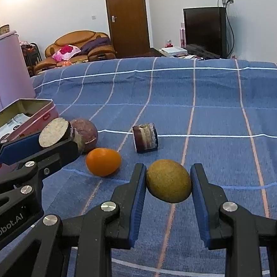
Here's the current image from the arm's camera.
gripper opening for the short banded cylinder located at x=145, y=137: 28 mm
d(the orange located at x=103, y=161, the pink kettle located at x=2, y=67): 430 mm
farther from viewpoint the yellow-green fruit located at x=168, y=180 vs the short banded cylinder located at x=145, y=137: The short banded cylinder
